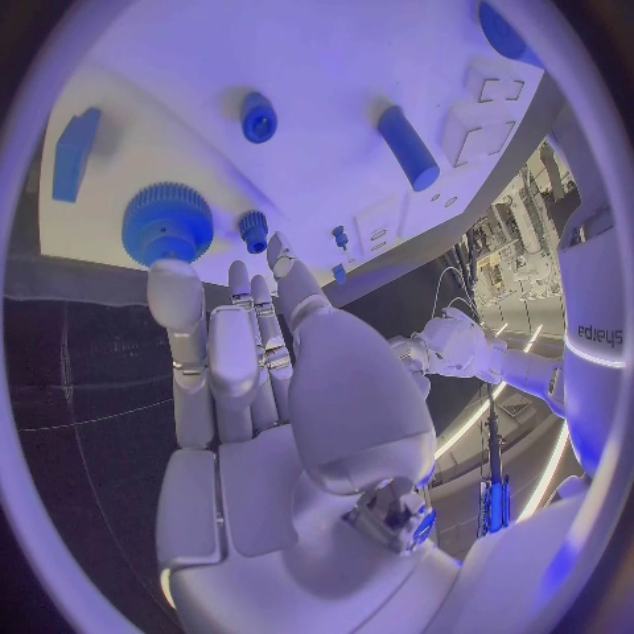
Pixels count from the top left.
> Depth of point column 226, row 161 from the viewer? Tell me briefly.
Roughly 77 millimeters from the viewpoint.
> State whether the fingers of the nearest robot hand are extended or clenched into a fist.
Extended
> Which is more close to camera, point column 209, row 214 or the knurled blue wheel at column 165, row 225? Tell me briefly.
I'd say the knurled blue wheel at column 165, row 225.
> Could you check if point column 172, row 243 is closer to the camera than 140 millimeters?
Yes.
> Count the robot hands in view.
There are two robot hands in view.
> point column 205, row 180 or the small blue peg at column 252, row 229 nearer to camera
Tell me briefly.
Point column 205, row 180 is closer to the camera.
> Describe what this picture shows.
A fisheye view shows a pale robot hand reaching toward a white work surface with blue gears, a cylinder and other blue parts on it, with another robot hand and part of a robot's body to the right.
